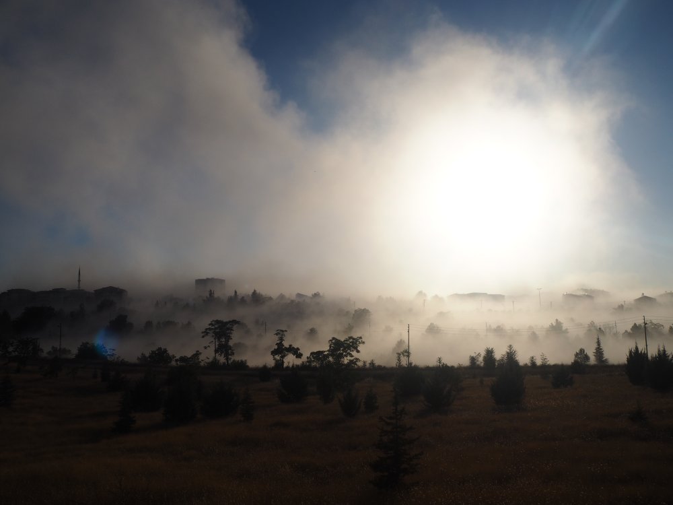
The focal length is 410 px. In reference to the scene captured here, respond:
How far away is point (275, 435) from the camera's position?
25.6 m

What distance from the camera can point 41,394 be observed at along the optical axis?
47.3 metres

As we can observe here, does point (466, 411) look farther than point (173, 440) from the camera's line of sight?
Yes

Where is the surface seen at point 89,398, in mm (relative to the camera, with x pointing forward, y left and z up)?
(46438, 28022, -16553)

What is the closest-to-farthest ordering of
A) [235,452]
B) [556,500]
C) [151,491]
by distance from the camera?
[556,500], [151,491], [235,452]

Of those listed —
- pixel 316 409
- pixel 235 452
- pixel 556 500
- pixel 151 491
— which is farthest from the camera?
pixel 316 409

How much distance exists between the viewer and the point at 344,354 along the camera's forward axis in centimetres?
6756

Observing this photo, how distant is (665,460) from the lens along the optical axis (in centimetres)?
1609

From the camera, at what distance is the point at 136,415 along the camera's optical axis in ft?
123

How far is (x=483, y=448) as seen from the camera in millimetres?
20000

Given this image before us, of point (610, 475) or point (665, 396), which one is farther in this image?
point (665, 396)

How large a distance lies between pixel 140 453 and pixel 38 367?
226 feet

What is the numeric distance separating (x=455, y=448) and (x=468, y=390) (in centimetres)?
2543

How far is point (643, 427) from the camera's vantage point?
2147 centimetres

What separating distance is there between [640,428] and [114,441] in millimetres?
30177

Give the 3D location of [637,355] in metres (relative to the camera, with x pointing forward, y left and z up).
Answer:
(40.34, -29.73, -10.13)

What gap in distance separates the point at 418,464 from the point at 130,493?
11.2m

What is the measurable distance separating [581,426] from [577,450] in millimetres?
5238

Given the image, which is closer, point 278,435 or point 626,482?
point 626,482

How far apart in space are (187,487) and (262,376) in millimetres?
48341

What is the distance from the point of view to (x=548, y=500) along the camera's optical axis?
42.1 ft

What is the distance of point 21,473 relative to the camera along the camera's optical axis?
18.3 m

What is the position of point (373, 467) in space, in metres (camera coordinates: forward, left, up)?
(14.72, -1.32, -7.74)
